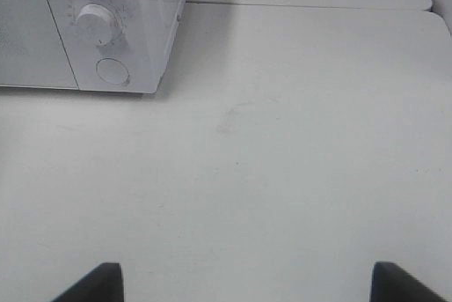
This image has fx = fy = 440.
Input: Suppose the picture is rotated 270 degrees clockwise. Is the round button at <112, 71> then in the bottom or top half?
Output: bottom
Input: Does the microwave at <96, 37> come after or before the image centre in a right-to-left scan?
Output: after
